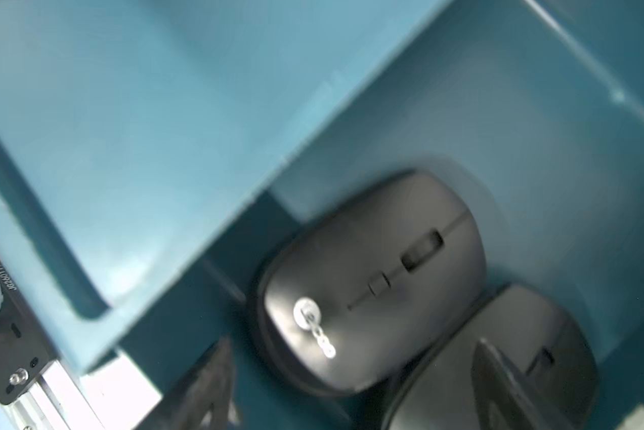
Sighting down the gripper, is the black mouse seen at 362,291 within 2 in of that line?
Yes
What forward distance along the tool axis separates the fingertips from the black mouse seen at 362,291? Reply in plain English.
The forward distance from the fingertips along the gripper's axis to the black mouse seen at 362,291 is 1.6 in.
